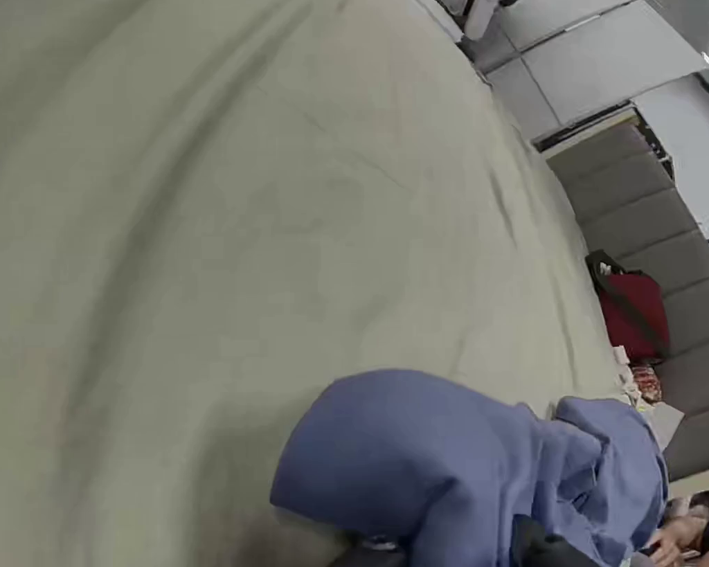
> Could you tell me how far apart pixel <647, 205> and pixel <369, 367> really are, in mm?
Estimated: 1153 millimeters.
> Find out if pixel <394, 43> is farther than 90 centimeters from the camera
no
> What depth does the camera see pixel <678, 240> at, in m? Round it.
0.82 meters.
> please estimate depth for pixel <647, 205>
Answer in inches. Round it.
36 inches from the camera.
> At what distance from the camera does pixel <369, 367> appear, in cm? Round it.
15 centimeters from the camera.
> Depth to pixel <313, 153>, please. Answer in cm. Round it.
About 19 centimeters.
